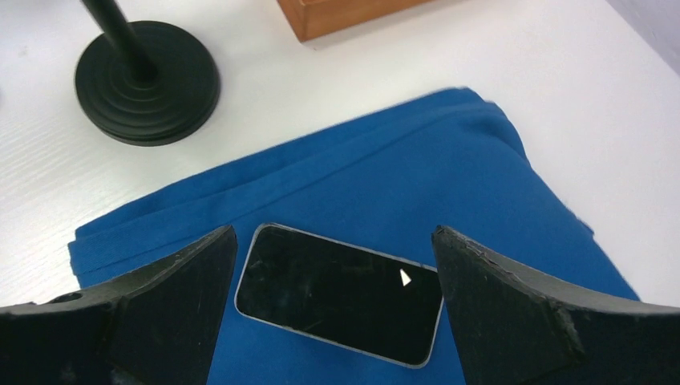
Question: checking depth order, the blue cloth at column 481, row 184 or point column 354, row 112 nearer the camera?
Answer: The blue cloth at column 481, row 184, by the look of it.

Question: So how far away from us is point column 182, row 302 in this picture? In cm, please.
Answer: I'd say 9.8 centimeters.

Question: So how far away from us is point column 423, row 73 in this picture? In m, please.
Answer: The camera is 0.346 meters from point column 423, row 73.

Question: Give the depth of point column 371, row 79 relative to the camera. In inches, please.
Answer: Roughly 13.2 inches.

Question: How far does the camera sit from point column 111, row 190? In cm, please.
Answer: Its depth is about 27.2 centimeters.

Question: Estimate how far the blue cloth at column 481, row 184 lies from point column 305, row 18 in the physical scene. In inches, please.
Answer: Around 8.1 inches.

